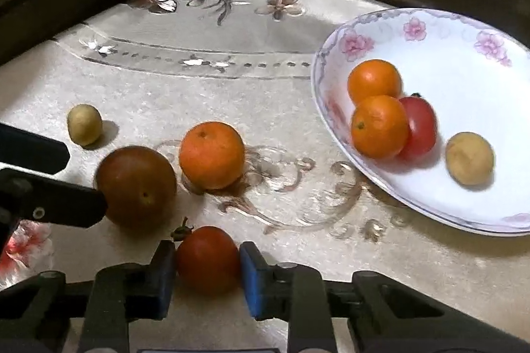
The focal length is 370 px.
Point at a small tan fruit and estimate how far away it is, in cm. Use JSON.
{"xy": [84, 124], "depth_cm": 21.7}
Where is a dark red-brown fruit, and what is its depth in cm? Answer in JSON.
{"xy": [138, 191], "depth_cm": 16.7}
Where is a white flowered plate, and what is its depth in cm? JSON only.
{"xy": [479, 90], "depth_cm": 19.4}
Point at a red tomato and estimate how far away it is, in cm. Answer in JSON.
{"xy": [209, 258], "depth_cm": 13.6}
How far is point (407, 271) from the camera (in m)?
0.15
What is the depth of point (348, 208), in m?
0.18
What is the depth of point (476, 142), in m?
0.15
